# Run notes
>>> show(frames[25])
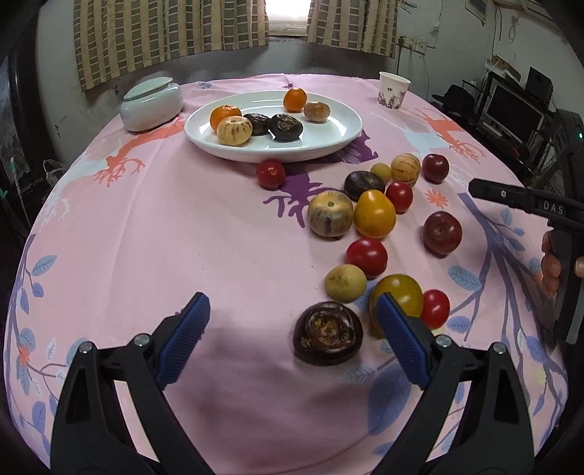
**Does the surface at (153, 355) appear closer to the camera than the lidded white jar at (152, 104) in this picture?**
yes

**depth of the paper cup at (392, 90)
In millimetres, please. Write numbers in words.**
three hundred seventy millimetres

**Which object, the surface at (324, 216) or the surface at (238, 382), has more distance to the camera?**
the surface at (324, 216)

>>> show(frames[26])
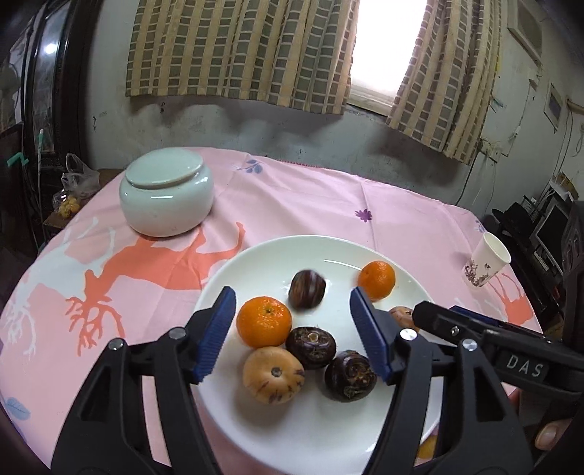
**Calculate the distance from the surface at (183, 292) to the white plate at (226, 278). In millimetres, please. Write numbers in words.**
fifty-three millimetres

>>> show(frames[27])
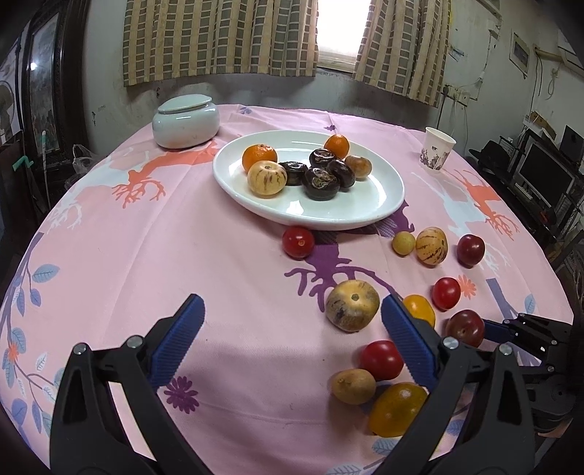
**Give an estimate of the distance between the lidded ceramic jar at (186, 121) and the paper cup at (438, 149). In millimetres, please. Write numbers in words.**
four hundred seventy-six millimetres

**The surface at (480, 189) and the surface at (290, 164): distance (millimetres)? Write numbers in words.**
four hundred thirty-two millimetres

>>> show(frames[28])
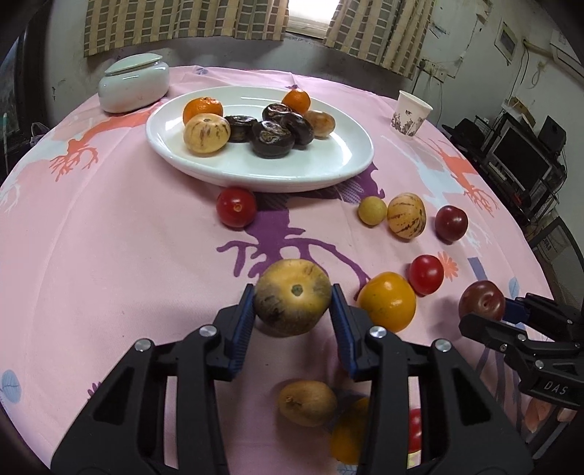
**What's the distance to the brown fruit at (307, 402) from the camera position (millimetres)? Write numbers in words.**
seventy-nine millimetres

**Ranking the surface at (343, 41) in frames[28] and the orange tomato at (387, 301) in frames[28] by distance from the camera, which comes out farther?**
the surface at (343, 41) in frames[28]

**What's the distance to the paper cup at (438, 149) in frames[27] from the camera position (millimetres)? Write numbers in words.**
three hundred fifty-five millimetres

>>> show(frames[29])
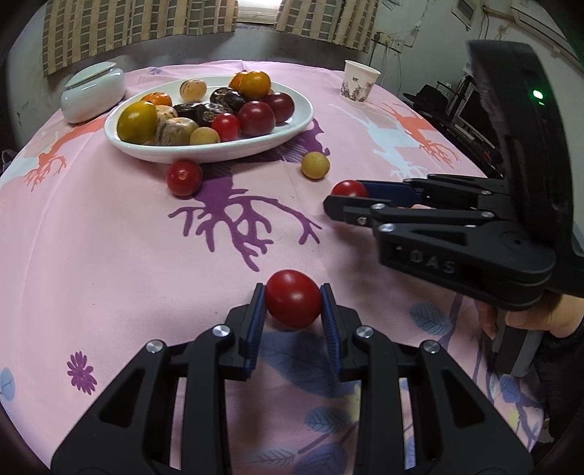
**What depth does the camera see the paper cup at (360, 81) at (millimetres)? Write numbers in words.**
three hundred thirty-seven millimetres

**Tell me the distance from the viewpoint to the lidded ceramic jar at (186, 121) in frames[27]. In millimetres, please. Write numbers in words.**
three hundred twenty-six millimetres

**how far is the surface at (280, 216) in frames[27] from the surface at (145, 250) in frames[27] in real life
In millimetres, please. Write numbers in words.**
one hundred forty millimetres

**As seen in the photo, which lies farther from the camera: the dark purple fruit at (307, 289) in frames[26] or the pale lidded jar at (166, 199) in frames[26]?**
the pale lidded jar

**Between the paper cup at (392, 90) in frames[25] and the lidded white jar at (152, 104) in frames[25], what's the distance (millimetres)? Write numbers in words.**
four hundred seventy-eight millimetres

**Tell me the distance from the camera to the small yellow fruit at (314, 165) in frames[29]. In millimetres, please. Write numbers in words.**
one hundred ninety-three millimetres

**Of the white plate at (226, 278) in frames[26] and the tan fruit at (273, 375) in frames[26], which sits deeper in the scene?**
the white plate

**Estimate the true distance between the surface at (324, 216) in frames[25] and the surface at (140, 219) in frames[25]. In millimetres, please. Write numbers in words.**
one hundred eighty-one millimetres

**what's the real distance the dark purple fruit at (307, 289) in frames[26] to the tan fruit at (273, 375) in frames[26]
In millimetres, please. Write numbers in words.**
eighty-two millimetres

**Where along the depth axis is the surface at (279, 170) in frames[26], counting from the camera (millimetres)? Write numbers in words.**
four hundred twenty-nine millimetres

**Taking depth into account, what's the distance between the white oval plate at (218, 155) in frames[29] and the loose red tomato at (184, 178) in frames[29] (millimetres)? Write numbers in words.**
thirty-four millimetres

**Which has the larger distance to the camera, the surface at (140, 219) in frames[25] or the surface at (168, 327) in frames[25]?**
the surface at (140, 219) in frames[25]

